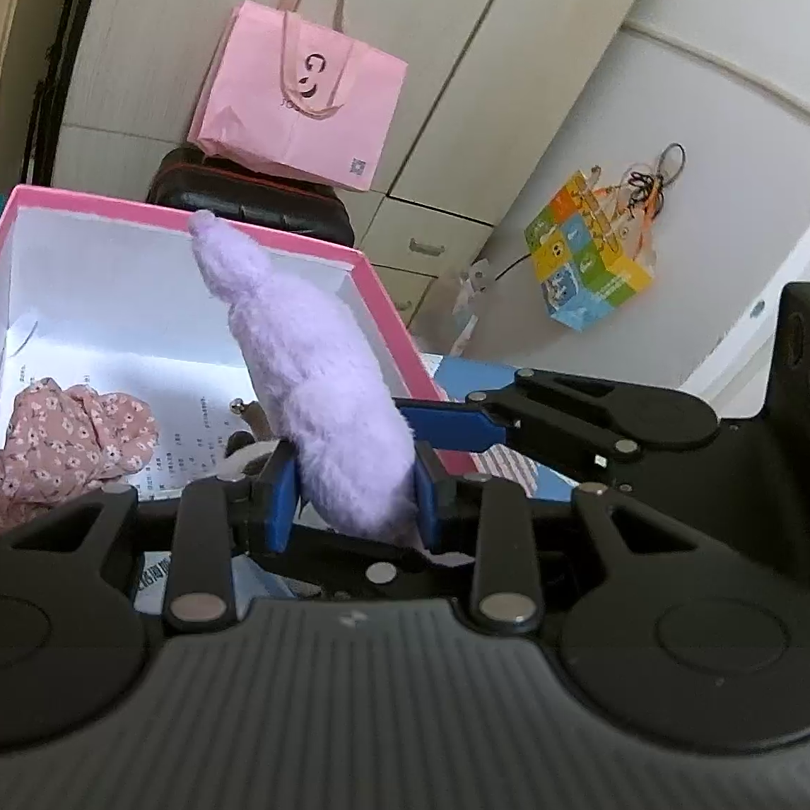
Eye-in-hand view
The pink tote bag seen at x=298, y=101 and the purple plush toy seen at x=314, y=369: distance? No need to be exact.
Approximately 78 cm.
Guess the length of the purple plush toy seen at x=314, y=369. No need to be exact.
Approximately 9 cm.
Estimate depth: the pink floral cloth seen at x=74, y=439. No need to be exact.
Approximately 18 cm.
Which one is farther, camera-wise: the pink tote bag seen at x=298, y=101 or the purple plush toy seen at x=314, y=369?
The pink tote bag.
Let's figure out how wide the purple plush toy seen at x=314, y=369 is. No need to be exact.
Approximately 3 cm.
